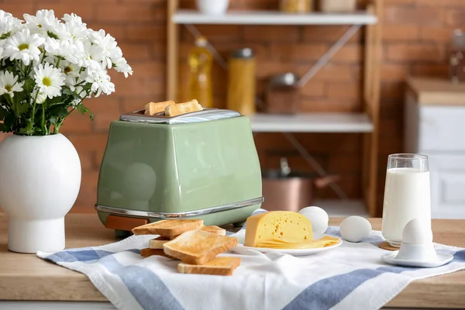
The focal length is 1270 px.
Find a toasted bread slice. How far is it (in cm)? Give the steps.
Position in the image: (198, 246)
Opposite edges: (164, 249), (236, 242)
Size in the image = √((236 − 164)² + (249 − 242)²) = 72 px
Physical size ≈ 11.5 cm
Depth = focal length × physical size ÷ size in the image = 1270 × 11.5 ÷ 72 = 202.8 cm
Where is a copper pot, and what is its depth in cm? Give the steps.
Position in the image: (291, 188)
Opposite edges: (263, 192), (338, 178)
Size in the image = √((338 − 263)² + (192 − 178)²) = 76 px
Physical size ≈ 23.1 cm
Depth = focal length × physical size ÷ size in the image = 1270 × 23.1 ÷ 76 = 386.0 cm
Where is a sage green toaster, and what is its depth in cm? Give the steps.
Position in the image: (179, 170)
Opposite edges: (98, 179), (258, 160)
Size in the image = √((258 − 98)² + (179 − 160)²) = 161 px
Physical size ≈ 28.1 cm
Depth = focal length × physical size ÷ size in the image = 1270 × 28.1 ÷ 161 = 221.7 cm
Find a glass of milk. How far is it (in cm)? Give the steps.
Position in the image: (405, 194)
Opposite edges: (396, 246), (412, 154)
Size in the image = √((412 − 396)² + (246 − 154)²) = 93 px
Physical size ≈ 15.5 cm
Depth = focal length × physical size ÷ size in the image = 1270 × 15.5 ÷ 93 = 211.7 cm
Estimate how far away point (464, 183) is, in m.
3.709
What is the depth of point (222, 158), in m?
2.286
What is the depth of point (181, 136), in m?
2.208
